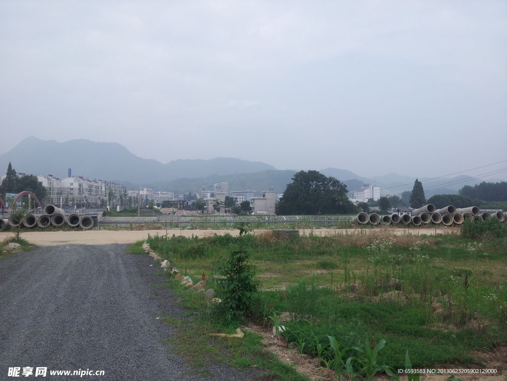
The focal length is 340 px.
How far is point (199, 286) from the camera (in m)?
7.002
